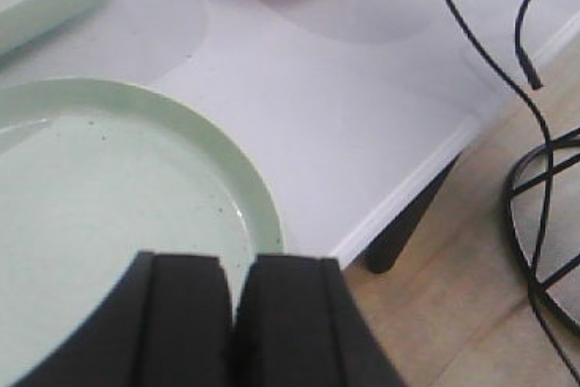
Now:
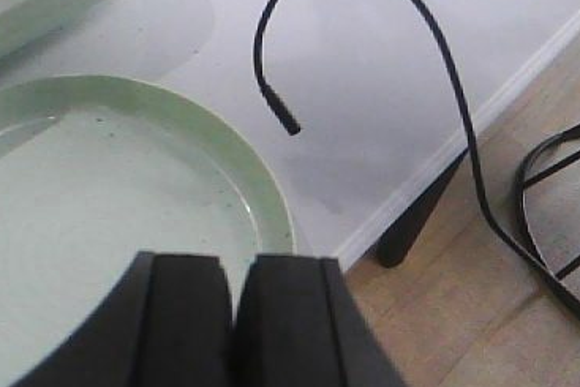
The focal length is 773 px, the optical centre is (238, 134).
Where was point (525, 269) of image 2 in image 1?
[513, 277]
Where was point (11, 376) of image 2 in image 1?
[0, 379]
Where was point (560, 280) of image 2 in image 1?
[546, 289]
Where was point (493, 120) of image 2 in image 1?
[483, 128]
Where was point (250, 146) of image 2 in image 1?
[242, 150]
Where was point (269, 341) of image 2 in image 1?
on the gripper
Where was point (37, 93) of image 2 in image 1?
[29, 95]
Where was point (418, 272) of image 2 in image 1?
[406, 278]
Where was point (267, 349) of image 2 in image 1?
on the gripper
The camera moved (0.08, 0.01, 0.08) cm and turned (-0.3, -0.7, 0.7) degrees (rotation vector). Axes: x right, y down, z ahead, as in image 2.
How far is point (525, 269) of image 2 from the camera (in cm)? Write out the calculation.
Same point in image 1: (513, 277)
Lens distortion: small
With the camera's turn undone = (513, 277) rotated by (0.3, 0.7, -0.7) degrees = (525, 270)
Shift in y = 270 − 269 = 1 px, too small to triangulate
Estimated depth ≈ 132.9 cm
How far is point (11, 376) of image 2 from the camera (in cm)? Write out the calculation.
Same point in image 1: (0, 379)
Lens distortion: small
With the camera's turn undone = (0, 379) rotated by (0.3, 0.7, -0.7) degrees = (14, 376)
Shift in x = 14 − 11 = 3 px, too small to triangulate
Estimated depth ≈ 31.5 cm
